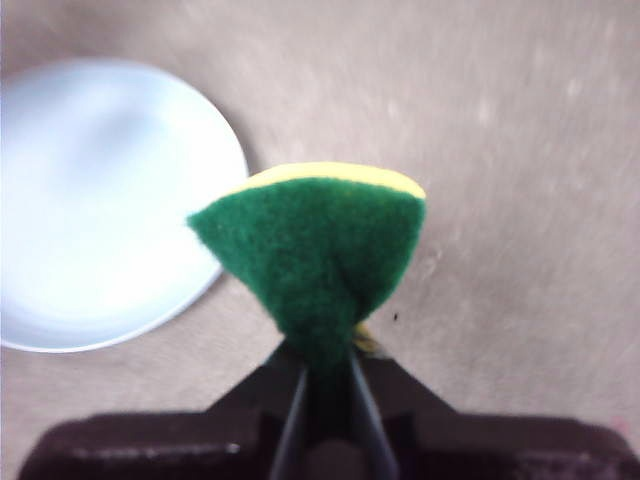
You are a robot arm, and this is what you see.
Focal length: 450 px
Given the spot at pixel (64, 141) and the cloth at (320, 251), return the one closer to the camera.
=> The cloth at (320, 251)
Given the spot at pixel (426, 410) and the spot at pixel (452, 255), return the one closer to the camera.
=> The spot at pixel (426, 410)
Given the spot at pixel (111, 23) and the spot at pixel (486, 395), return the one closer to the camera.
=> The spot at pixel (486, 395)
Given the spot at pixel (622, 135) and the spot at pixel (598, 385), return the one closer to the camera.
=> The spot at pixel (598, 385)
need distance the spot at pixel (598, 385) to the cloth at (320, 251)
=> Around 28.7 centimetres
